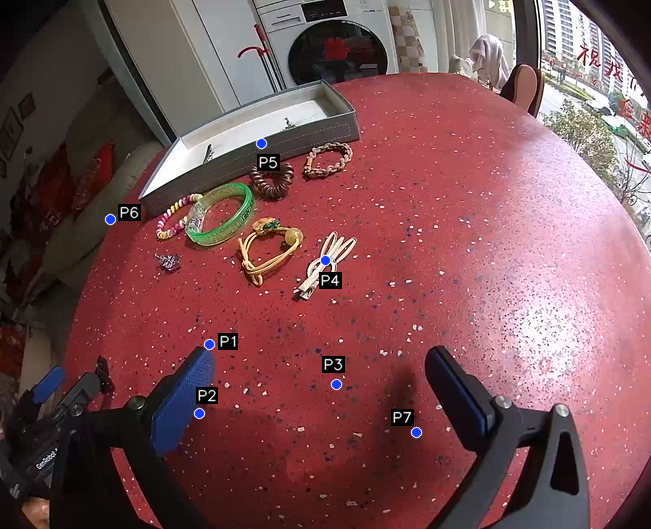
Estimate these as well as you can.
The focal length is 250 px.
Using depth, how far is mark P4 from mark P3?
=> ~81mm
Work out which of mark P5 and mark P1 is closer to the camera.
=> mark P1
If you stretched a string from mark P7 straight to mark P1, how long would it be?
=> ~143mm
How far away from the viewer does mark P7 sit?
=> ~103mm
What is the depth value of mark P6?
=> ~760mm
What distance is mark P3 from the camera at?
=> ~128mm
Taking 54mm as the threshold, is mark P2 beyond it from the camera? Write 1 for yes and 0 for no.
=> 1
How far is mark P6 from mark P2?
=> ~1067mm
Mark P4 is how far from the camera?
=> ~168mm
